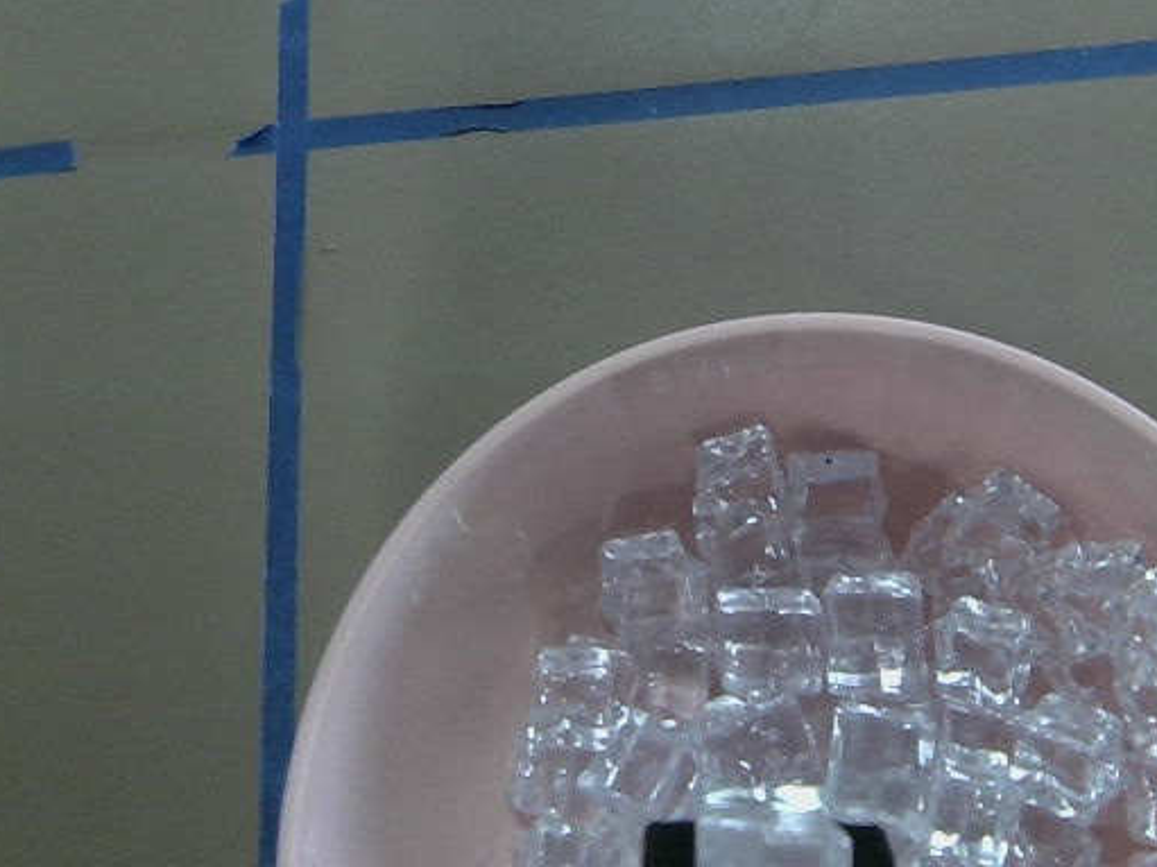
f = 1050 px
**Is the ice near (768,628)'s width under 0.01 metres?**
no

